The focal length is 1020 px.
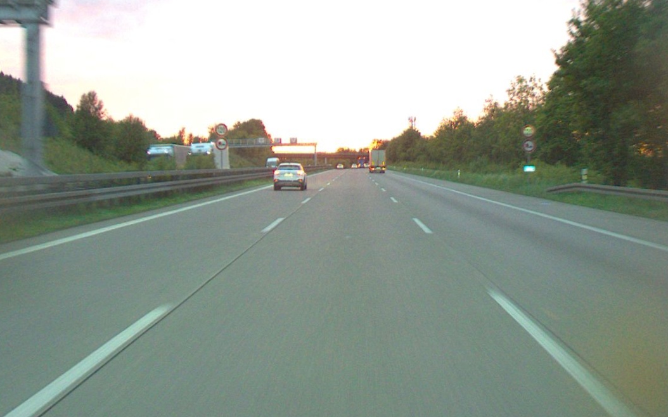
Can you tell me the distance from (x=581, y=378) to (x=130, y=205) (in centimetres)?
2868

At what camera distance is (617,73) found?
51216 mm

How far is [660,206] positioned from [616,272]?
62.1 feet

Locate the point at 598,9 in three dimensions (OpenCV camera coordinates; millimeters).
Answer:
(12764, -9118, 48477)

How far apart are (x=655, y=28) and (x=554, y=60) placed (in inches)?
367

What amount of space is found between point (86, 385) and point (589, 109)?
1998 inches

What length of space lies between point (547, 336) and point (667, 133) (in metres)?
40.4

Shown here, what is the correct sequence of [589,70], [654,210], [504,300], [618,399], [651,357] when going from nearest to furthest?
[618,399] < [651,357] < [504,300] < [654,210] < [589,70]

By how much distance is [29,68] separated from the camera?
27977 mm

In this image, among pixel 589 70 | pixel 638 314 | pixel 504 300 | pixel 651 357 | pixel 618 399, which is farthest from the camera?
pixel 589 70

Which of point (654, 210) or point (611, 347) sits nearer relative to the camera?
point (611, 347)

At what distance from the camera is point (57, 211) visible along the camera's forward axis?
2705cm

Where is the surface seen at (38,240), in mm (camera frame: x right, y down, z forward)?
(-5903, 602, 20829)

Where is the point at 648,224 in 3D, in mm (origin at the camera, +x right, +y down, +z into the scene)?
(8193, 383, 26398)

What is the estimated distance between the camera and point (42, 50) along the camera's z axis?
28.2 m

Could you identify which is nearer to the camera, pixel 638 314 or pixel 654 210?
pixel 638 314

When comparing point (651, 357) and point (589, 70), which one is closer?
point (651, 357)

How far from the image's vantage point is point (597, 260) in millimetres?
16540

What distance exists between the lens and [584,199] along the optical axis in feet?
131

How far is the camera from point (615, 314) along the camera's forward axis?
10566 mm

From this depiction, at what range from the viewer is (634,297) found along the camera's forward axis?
12.0 metres

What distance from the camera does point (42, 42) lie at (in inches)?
1109

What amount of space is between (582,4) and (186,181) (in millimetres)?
22218
